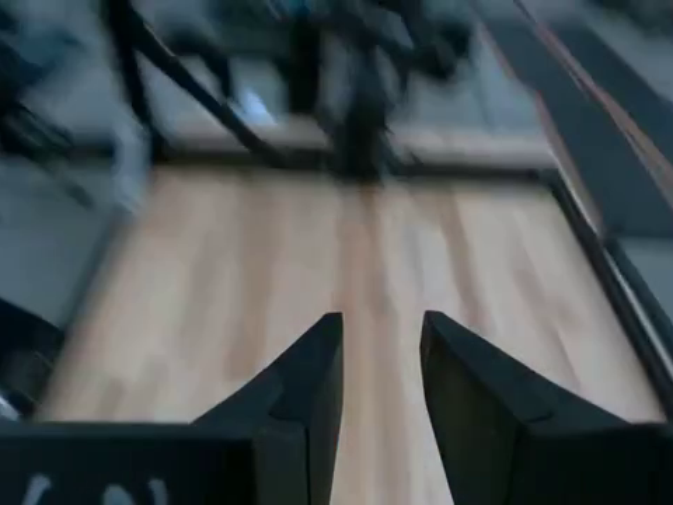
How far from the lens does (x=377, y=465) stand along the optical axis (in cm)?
48.4

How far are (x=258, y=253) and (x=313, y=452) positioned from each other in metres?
0.63

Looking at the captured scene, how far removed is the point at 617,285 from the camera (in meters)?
0.68

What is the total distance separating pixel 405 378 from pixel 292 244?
0.27m

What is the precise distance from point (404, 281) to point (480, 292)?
112mm

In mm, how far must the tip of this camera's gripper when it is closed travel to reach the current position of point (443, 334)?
22

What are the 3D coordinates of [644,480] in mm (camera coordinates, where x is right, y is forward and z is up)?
(25, 37, -19)

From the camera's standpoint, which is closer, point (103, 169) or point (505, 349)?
point (505, 349)

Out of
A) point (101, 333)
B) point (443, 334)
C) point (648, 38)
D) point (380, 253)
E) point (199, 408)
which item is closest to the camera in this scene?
point (443, 334)

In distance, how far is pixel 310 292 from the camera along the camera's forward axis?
2.096 ft

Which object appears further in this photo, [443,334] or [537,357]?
[537,357]

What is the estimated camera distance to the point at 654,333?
0.62 m

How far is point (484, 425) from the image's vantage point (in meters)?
0.07

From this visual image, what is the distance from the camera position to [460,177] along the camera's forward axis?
0.83m

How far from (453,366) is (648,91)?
12.750ft

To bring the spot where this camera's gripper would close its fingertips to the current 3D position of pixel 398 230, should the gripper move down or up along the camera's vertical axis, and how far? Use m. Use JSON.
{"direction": "up", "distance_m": 0.054}

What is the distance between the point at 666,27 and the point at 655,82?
1264 mm

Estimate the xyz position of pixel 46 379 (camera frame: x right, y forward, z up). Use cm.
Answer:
(-32.3, 50.2, -14.2)

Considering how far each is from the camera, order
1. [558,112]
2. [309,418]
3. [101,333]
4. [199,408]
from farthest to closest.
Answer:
[558,112] > [101,333] > [199,408] > [309,418]

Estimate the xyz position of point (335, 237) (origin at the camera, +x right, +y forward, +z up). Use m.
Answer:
(-0.001, 0.718, 0.023)

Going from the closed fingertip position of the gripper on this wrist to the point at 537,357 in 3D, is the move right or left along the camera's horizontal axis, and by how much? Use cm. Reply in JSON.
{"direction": "right", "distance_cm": 25.4}

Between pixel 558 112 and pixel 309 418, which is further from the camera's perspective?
pixel 558 112

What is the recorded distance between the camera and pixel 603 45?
361.9 centimetres

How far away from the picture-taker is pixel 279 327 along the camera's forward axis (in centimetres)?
59.7

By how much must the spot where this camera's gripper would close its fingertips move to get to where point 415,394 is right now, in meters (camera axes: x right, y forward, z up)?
(0.084, 0.435, -0.153)

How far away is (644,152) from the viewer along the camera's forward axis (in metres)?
2.57

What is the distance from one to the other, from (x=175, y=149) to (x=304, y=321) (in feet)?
1.40
